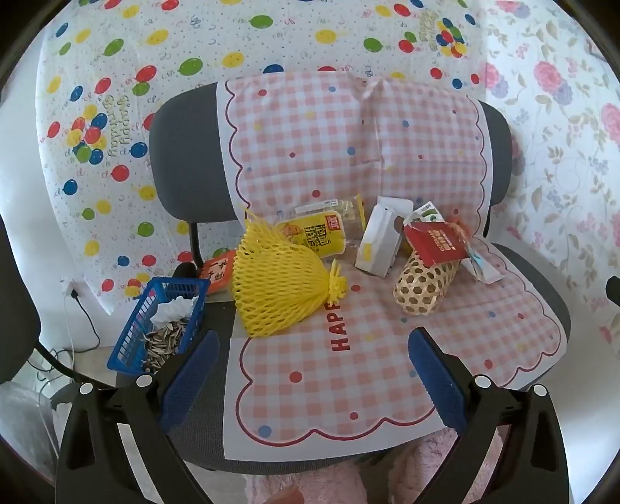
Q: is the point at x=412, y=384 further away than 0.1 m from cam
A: Yes
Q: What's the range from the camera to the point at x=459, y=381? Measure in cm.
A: ~6.3 cm
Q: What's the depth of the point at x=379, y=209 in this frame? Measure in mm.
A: ~423 mm
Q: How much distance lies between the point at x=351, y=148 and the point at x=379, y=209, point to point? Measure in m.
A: ~0.123 m
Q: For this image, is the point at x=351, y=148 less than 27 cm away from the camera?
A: No
